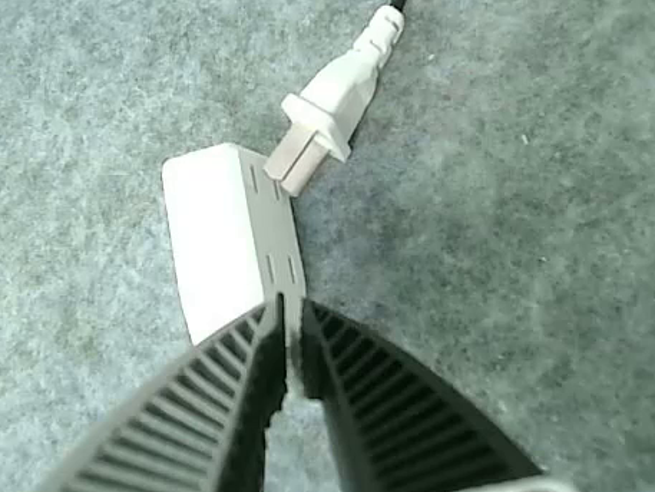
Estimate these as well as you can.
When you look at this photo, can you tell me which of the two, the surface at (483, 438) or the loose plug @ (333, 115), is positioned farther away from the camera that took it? The loose plug @ (333, 115)
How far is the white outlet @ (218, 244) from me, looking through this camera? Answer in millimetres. ~143 mm
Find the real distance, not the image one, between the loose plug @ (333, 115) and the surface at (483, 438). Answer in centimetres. ~9.0 cm
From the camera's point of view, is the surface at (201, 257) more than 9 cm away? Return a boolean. True
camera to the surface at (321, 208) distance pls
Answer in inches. ~6.7 in
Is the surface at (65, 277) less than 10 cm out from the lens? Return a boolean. False
